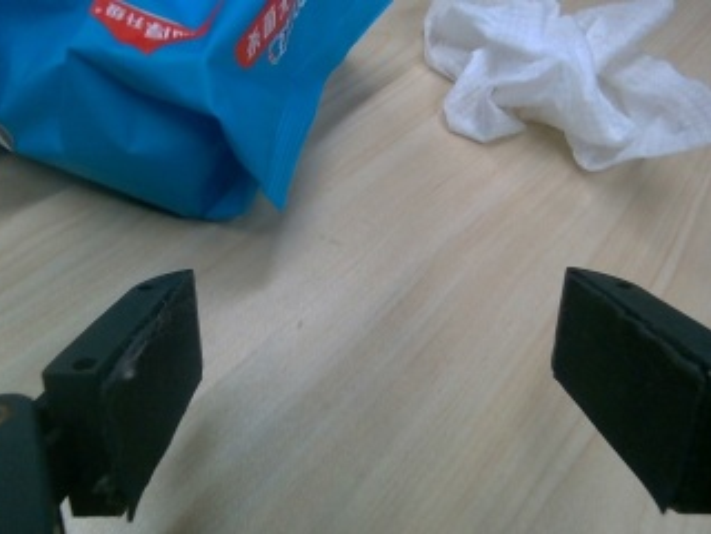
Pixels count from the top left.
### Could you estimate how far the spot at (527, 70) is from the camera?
About 186 millimetres

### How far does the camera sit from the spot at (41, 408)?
About 62 millimetres

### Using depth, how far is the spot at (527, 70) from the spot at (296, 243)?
About 112 millimetres

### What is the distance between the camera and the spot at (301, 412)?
About 126 millimetres

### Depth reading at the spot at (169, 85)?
About 106 millimetres

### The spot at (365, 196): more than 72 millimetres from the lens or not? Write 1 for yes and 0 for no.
1

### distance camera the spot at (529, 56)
About 187 millimetres

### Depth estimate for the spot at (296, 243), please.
About 154 millimetres

